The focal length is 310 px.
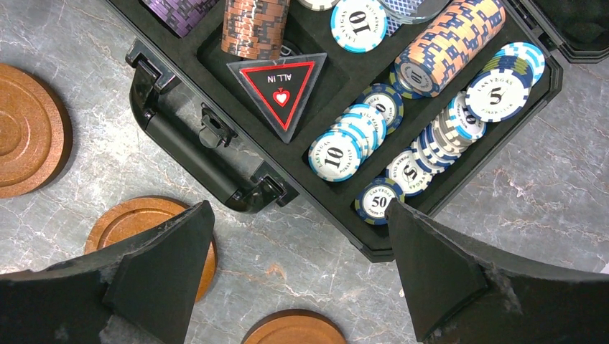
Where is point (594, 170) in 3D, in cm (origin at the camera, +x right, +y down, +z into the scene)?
(28.7, -0.2, 30.3)

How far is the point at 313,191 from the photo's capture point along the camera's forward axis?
0.23 meters

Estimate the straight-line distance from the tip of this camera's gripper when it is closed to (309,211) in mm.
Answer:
136

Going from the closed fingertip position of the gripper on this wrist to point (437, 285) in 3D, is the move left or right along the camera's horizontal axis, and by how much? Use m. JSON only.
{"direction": "right", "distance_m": 0.043}

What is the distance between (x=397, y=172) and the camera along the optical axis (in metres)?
0.24

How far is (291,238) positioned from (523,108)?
21.6cm

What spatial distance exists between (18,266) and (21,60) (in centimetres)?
17.6

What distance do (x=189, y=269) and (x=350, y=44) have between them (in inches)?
7.03

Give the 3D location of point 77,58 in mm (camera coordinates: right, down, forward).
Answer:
(-187, -95, 255)

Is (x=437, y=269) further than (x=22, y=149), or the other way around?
(x=22, y=149)

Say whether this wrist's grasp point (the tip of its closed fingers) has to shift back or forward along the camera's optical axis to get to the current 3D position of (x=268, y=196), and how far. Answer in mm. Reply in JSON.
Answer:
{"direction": "forward", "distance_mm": 90}

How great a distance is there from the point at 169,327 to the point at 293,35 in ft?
0.65

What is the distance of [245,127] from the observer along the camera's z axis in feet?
0.72

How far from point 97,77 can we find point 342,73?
204 mm

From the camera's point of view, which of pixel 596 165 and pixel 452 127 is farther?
pixel 596 165

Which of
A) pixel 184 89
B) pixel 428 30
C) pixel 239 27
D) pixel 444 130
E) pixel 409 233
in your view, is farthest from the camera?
pixel 184 89

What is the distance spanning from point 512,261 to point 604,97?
0.34 meters

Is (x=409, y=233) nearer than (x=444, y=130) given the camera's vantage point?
Yes

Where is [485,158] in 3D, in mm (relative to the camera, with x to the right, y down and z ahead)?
(140, -11, 237)

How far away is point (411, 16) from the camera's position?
0.712 ft

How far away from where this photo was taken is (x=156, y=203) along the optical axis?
26.2cm

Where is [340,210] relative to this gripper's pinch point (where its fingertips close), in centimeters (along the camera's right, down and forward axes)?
(3.0, 1.1, 8.4)

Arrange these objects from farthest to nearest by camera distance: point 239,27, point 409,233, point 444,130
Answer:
point 444,130 > point 239,27 > point 409,233

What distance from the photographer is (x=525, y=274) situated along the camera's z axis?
0.202 feet

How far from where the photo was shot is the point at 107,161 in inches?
10.45

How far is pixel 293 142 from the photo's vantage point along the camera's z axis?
22.5cm

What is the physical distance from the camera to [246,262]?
0.28 m
